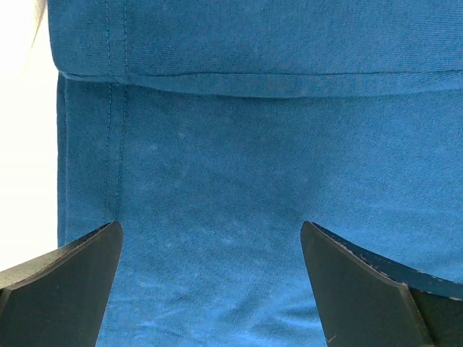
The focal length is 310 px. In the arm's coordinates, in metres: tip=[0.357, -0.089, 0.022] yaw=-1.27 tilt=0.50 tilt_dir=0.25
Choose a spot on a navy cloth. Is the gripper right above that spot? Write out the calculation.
Navy cloth: pixel (223, 123)
Spot straight below the gripper: (209, 218)
Gap right in the picture ≈ 0.007 m
Gap up in the picture ≈ 0.049 m
Picture right, in the arm's axes = (cos(yaw), sin(yaw)) = (cos(-1.27), sin(-1.27)) = (0.296, -0.955)
Picture up, in the arm's axes = (-sin(yaw), cos(yaw)) = (0.955, 0.296)
Move = gap right × picture right + gap up × picture up = 0.007 × (0.296, -0.955) + 0.049 × (0.955, 0.296) = (0.049, 0.008) m
Target = tip + move = (0.357, -0.089) + (0.049, 0.008) = (0.406, -0.081) m
Distance to move = √(0.049² + 0.008²) = 0.050 m
Lined up (within 0.02 m)? 0.050 ≥ 0.02, so no
